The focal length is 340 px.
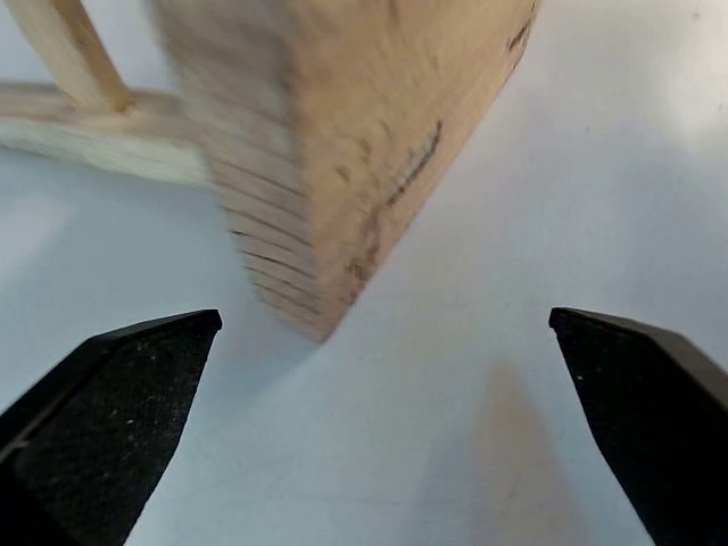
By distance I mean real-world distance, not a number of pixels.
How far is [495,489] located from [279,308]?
81 millimetres

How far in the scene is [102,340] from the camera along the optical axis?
65mm

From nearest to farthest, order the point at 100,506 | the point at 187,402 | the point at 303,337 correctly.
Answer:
the point at 100,506 → the point at 187,402 → the point at 303,337

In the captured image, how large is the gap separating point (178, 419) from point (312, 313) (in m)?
0.042

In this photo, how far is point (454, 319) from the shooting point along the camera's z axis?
11.8 cm

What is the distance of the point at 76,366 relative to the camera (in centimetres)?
5.9

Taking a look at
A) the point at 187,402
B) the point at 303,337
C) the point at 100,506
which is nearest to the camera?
the point at 100,506

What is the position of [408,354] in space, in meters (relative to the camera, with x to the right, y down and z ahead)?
(0.011, 0.019, 0.111)

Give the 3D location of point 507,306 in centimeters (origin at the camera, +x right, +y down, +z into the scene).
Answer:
(4.6, 0.4, 12.0)

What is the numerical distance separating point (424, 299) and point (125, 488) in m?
0.093

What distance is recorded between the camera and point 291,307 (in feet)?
0.348

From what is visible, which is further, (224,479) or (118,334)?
(224,479)

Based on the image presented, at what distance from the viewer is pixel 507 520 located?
8.6 centimetres

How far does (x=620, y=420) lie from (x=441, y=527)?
0.162ft

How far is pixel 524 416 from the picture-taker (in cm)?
9.9

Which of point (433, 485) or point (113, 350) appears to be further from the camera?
point (433, 485)

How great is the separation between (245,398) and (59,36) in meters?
0.122

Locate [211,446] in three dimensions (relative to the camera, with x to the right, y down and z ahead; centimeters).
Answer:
(-4.7, 4.3, 9.8)

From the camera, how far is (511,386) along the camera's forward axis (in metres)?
0.104

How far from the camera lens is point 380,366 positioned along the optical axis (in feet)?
0.357

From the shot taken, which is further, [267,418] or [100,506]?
[267,418]

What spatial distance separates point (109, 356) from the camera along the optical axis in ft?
0.203

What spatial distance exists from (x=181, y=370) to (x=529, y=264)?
4.65 inches
